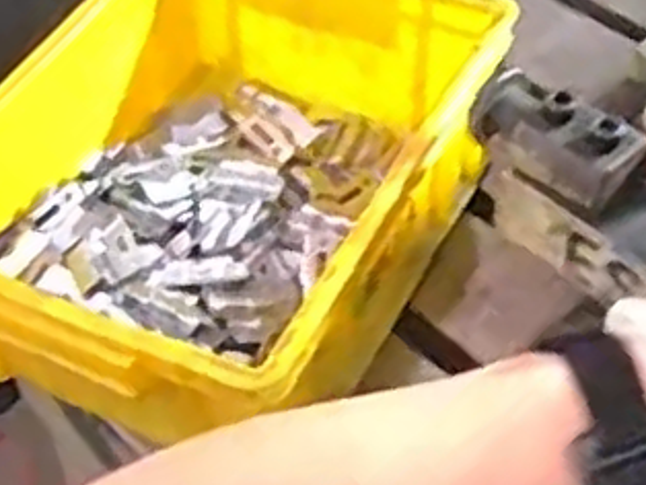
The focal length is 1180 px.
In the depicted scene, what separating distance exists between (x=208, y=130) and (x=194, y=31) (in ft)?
0.281

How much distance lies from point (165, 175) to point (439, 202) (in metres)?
0.182

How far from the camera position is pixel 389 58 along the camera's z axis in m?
0.837

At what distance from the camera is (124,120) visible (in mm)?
873

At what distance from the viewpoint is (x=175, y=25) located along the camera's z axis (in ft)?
2.884

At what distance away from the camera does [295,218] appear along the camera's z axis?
0.715 meters

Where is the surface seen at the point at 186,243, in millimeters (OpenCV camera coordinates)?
(-83, 1, 714)

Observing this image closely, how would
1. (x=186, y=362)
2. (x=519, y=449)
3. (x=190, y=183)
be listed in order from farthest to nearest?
(x=190, y=183) > (x=186, y=362) > (x=519, y=449)

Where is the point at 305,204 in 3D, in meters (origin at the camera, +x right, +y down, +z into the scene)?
(-0.011, -0.023, 0.729)

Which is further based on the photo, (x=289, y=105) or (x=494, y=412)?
(x=289, y=105)

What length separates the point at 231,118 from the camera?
0.864 metres

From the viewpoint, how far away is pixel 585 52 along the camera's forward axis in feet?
3.198

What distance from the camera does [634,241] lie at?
0.613m

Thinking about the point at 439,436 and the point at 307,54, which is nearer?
the point at 439,436

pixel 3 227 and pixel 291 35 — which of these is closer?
pixel 3 227

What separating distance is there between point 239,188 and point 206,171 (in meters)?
0.031

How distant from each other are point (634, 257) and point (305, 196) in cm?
21.4

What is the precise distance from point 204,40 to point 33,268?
0.892ft

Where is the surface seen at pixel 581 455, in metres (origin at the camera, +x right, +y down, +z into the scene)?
(0.081, 0.067, 0.375)

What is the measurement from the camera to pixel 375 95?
87.7cm

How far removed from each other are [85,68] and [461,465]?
0.482 meters

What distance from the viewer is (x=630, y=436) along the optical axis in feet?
1.225

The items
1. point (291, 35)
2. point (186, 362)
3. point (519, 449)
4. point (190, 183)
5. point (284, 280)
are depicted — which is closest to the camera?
point (519, 449)
